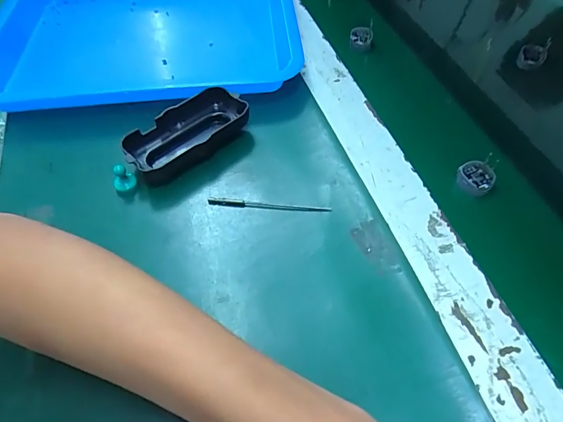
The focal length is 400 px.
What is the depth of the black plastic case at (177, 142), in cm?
35.4
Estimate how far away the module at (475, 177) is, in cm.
33.7
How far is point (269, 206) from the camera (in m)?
0.319
